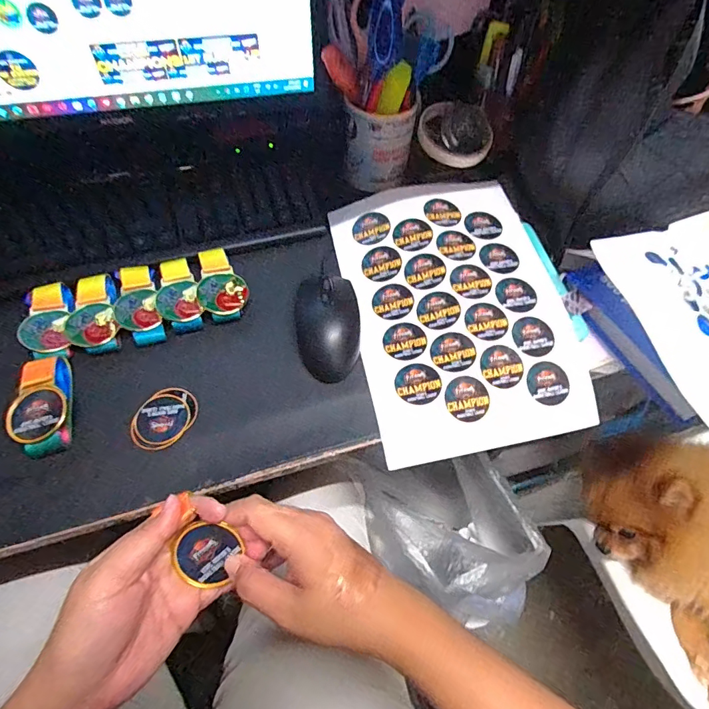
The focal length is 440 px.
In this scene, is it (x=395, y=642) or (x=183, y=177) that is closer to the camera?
(x=395, y=642)

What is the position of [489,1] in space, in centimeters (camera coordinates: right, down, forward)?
(14.3, -37.6, 46.8)

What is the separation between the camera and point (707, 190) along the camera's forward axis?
0.466m

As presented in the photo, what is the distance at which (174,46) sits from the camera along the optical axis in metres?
0.416

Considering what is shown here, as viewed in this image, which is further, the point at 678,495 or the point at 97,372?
the point at 678,495

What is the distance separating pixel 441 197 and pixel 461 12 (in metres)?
0.183

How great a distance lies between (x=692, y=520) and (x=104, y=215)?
2.488ft

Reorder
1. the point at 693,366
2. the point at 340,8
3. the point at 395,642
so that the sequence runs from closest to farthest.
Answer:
the point at 395,642, the point at 693,366, the point at 340,8

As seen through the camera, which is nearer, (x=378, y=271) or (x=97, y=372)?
(x=97, y=372)

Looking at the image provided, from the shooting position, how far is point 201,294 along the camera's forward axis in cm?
42.5

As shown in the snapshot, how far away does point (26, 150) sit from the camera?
1.537ft

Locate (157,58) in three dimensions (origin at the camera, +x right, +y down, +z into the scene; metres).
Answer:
(-0.187, -0.281, 0.417)

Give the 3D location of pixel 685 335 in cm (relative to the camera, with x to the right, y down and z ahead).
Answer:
(30.5, -1.7, 40.5)

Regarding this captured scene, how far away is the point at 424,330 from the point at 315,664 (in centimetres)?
36.0

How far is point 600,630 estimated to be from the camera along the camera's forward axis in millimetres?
855

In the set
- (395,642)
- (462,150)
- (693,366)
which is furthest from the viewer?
(462,150)

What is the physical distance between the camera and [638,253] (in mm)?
437

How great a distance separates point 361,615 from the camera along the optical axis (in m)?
0.267

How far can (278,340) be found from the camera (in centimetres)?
42.3

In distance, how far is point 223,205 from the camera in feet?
1.570

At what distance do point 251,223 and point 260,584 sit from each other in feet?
1.168

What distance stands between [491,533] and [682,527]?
0.225m

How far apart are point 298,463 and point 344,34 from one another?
436 millimetres
